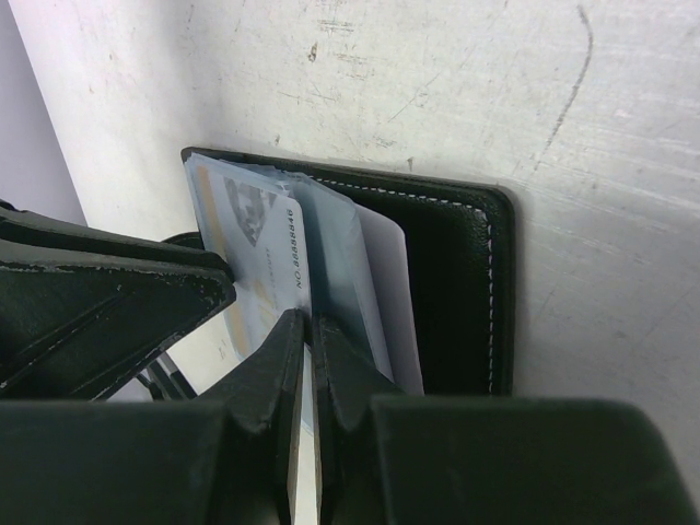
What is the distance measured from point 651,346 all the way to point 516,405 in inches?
2.25

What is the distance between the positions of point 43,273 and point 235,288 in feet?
0.225

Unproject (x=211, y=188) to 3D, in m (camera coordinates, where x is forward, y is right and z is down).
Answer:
(0.171, -0.051, -0.027)

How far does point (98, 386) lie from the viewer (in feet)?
0.510

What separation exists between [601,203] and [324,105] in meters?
0.070

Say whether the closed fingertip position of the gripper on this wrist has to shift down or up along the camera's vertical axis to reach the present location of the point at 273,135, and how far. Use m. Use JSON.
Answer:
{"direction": "up", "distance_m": 0.057}

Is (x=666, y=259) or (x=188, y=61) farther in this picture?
(x=188, y=61)

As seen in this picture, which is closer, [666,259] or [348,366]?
[666,259]

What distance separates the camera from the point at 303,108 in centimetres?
12.7

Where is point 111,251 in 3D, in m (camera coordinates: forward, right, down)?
(0.159, -0.083, -0.004)

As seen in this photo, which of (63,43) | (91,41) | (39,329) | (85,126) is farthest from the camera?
(85,126)

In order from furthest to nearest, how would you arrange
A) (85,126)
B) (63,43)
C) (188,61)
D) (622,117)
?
(85,126)
(63,43)
(188,61)
(622,117)

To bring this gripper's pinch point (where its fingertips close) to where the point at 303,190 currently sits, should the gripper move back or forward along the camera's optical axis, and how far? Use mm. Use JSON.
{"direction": "back", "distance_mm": 19}

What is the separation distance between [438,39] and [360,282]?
0.060m

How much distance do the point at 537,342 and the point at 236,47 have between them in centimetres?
11.7

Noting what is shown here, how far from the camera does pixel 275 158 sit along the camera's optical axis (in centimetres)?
14.8

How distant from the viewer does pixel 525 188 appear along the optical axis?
3.36 inches

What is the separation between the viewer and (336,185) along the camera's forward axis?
123 mm

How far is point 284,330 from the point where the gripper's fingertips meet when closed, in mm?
29

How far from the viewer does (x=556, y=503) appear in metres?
0.030

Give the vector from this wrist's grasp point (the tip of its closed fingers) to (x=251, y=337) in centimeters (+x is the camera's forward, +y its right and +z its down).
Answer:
(4.7, -2.8, 1.3)

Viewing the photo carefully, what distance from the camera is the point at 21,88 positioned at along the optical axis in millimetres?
492

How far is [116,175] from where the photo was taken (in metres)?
0.333

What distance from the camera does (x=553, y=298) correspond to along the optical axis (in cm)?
8.9

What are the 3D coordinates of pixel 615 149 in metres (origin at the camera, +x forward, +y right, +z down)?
(0.072, 0.039, -0.017)

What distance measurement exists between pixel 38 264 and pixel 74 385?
45 millimetres
